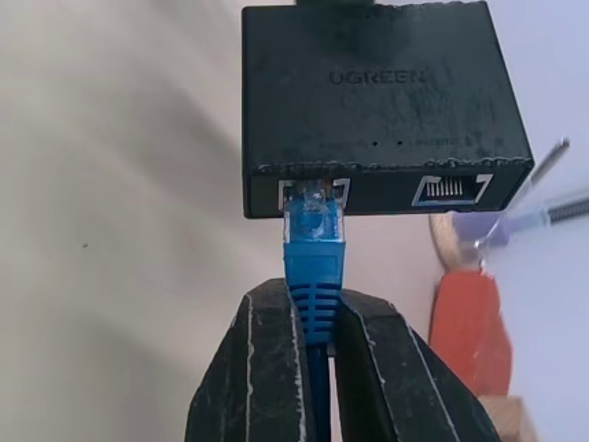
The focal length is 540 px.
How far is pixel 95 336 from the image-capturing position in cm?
18.3

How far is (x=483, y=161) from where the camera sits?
113mm

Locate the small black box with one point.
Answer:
(380,103)

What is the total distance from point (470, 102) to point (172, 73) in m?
0.199

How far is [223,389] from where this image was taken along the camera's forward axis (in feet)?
0.219

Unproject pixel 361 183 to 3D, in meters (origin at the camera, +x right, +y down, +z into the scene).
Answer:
(0.014, -0.008, 0.115)

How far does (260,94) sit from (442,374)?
72 millimetres

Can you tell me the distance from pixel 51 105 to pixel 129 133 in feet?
0.131

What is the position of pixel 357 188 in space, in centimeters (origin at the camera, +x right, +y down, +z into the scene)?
(1.3, -0.7, 11.6)

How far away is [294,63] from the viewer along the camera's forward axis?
123mm

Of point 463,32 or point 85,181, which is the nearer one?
point 463,32

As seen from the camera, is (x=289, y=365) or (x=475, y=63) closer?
(x=289, y=365)

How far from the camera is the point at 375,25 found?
0.427 feet

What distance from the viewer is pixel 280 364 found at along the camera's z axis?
0.069 metres

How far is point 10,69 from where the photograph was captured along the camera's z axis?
192 millimetres

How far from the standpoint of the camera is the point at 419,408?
2.52 inches

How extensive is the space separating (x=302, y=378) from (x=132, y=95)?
211mm

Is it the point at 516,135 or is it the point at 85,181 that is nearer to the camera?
the point at 516,135
